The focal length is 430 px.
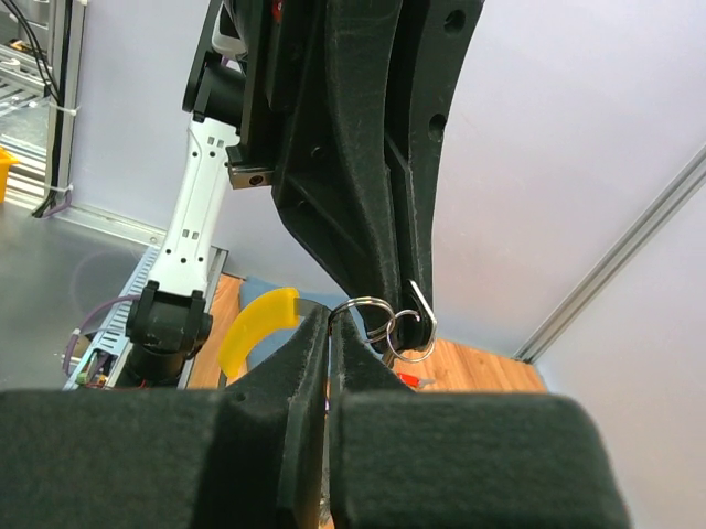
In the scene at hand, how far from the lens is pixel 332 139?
15.6 centimetres

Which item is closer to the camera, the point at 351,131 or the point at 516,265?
the point at 351,131

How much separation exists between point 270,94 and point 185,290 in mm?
368

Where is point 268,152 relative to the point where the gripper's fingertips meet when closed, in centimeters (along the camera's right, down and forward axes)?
(-2.7, -6.4, 2.7)

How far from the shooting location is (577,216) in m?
0.823

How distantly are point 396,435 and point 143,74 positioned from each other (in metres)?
0.742

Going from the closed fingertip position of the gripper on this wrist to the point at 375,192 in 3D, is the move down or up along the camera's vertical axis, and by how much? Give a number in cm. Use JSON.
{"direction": "up", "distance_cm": 4.3}

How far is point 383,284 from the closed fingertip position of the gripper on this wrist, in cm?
2.2

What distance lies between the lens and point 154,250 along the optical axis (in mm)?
739

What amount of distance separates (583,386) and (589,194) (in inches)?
15.14

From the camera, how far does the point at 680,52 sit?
66.8 centimetres

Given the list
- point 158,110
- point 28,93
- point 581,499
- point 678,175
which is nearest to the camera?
point 581,499

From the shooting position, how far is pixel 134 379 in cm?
52.5

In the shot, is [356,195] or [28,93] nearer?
[356,195]

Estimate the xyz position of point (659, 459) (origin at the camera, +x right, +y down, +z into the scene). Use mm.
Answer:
(503, 320, 690)

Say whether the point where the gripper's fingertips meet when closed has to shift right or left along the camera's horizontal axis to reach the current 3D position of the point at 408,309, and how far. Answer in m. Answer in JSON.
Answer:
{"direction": "right", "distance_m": 0.028}

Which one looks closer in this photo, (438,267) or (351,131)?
(351,131)

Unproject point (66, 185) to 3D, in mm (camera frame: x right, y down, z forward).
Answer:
(-473, -127, 711)

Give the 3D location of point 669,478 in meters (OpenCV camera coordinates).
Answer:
(0.503, 0.342, 0.669)

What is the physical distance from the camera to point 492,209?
80.4 centimetres

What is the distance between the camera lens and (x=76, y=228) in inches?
27.80

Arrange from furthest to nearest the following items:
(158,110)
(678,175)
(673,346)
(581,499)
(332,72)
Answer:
(678,175) > (673,346) > (158,110) > (332,72) > (581,499)

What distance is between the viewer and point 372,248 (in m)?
0.151

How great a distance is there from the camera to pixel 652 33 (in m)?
0.650

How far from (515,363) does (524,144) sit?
18.95 inches

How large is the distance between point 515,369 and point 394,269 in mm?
881

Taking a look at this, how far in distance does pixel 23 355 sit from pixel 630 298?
38.83 inches
